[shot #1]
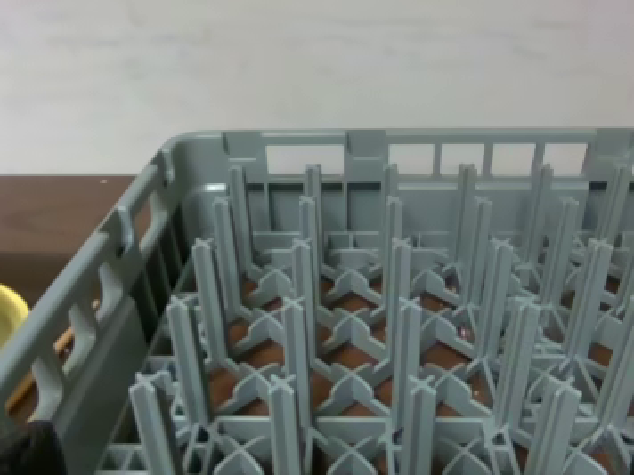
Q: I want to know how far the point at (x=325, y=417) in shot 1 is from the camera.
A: 299 mm
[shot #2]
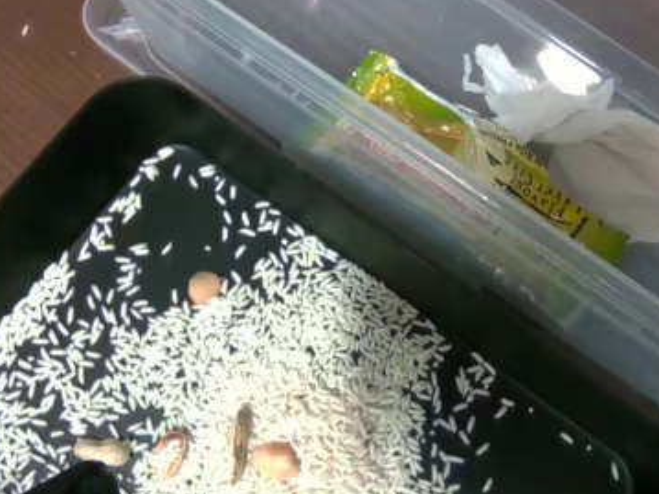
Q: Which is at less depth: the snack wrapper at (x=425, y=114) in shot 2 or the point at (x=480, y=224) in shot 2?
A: the point at (x=480, y=224) in shot 2
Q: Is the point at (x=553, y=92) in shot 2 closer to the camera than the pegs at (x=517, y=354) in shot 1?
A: yes
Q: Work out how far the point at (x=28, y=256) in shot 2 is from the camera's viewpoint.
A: 250 mm
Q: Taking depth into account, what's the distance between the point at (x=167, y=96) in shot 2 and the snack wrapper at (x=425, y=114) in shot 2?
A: 106 mm
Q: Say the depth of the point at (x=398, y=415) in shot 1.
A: 292 mm
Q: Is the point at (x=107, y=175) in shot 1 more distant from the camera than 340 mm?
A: yes
